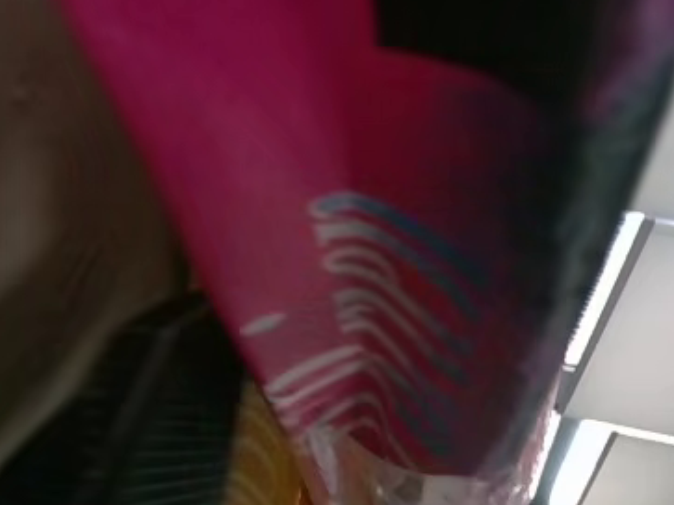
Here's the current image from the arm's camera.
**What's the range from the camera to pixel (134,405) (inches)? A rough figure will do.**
3 in

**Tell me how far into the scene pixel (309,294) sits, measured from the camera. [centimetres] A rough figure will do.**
6 cm

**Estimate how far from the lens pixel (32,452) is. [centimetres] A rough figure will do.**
7 cm

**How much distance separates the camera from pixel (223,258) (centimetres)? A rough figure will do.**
6 cm

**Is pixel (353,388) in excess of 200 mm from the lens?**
nope

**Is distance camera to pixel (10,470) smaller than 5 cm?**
nope

